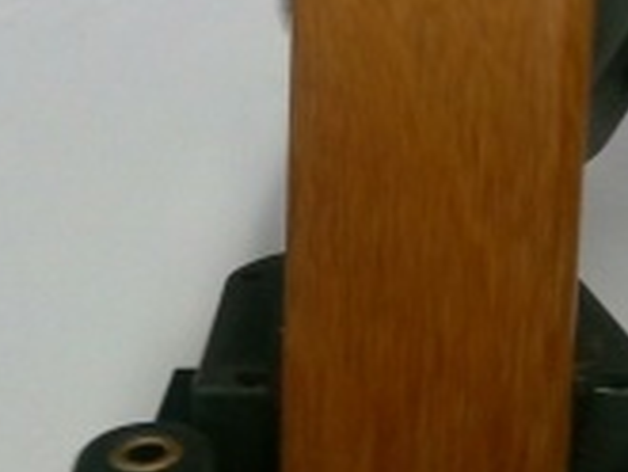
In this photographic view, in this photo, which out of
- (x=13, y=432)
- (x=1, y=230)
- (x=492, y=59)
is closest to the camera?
(x=492, y=59)

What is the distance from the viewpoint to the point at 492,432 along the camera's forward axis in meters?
0.070

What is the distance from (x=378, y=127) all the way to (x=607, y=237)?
0.228m

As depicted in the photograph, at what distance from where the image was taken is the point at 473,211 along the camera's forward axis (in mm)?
70

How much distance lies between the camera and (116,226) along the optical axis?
30.9 centimetres

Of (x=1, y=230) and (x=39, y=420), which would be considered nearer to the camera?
(x=39, y=420)

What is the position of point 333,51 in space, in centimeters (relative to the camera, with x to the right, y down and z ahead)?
(0.2, -1.5, 7.1)

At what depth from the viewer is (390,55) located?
0.229 feet

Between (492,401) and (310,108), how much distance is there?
30 millimetres

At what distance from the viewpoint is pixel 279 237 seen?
297 millimetres

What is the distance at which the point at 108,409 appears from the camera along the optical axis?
0.264 m

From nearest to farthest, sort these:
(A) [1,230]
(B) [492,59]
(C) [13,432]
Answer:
1. (B) [492,59]
2. (C) [13,432]
3. (A) [1,230]

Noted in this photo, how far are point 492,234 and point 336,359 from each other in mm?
17

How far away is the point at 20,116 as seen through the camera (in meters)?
0.352

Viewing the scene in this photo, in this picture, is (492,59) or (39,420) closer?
(492,59)

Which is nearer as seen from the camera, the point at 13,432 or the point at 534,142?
the point at 534,142

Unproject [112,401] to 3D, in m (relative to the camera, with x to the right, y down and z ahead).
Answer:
(-0.065, 0.054, 0.265)

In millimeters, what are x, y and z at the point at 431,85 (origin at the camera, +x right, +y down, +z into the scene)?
(10, -12, 70)

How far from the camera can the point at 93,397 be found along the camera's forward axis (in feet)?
0.875

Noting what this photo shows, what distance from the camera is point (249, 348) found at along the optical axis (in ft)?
0.299

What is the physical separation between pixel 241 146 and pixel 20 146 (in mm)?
93
